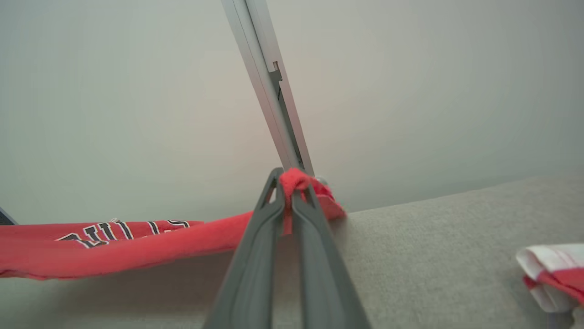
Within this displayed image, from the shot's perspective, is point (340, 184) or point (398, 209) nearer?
point (398, 209)

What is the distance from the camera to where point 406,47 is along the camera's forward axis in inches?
14.73

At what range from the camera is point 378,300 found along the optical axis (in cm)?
16.3

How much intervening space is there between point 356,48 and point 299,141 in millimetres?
204

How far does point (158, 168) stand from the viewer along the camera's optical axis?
55.3 cm

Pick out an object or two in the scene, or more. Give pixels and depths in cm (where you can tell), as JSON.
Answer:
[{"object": "grey table", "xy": [433, 238], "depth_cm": 19.9}, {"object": "garment", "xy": [114, 248]}]

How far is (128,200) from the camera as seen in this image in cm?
62.1

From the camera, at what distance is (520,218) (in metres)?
0.192

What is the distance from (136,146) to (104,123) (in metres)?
0.086

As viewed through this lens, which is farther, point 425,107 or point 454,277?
point 425,107

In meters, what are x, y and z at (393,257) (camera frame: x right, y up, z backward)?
(0.090, -0.083, -0.192)

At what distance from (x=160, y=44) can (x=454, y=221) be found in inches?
20.87

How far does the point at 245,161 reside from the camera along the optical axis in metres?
0.517

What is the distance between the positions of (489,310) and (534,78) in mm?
454

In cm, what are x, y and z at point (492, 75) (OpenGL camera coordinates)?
(35.6, 15.2, -37.9)

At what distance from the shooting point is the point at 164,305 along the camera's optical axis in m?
0.218

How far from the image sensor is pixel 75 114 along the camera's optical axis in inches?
19.82

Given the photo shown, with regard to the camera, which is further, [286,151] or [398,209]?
[286,151]
